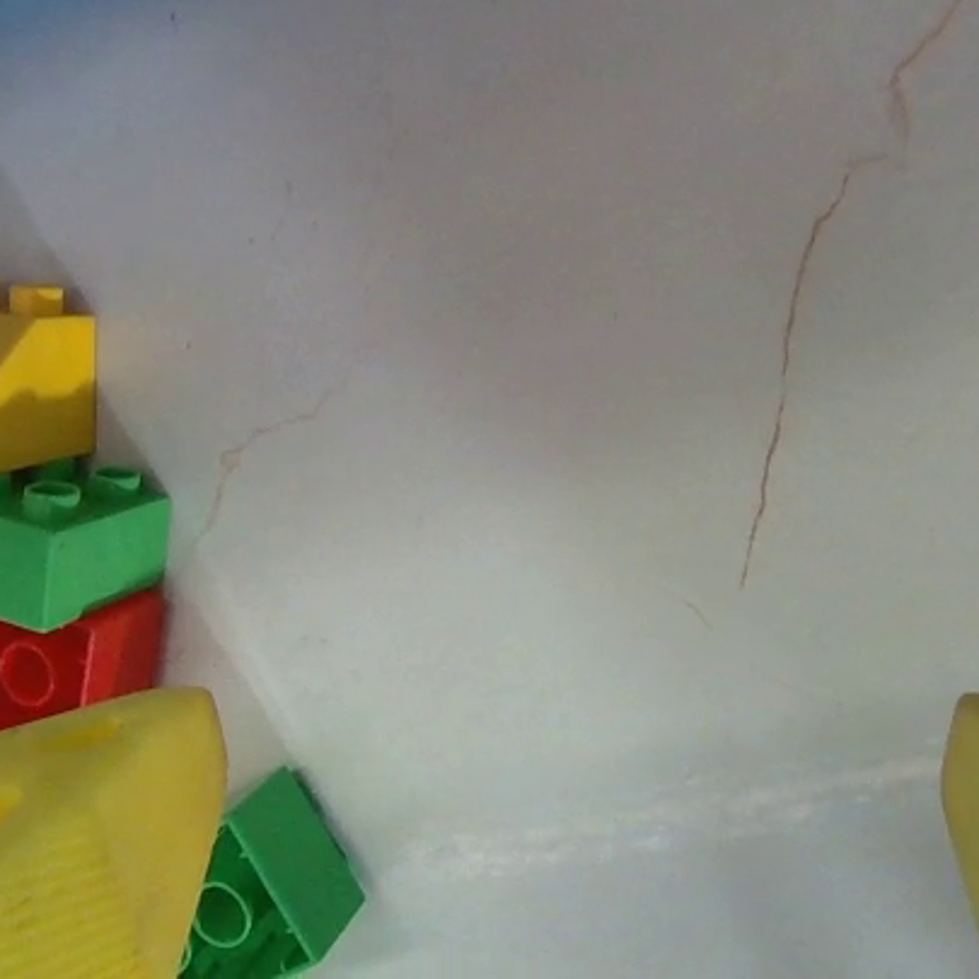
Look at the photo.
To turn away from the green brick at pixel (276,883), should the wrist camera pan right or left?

Right.

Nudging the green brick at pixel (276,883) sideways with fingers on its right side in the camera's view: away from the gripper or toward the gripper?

Away from the gripper.

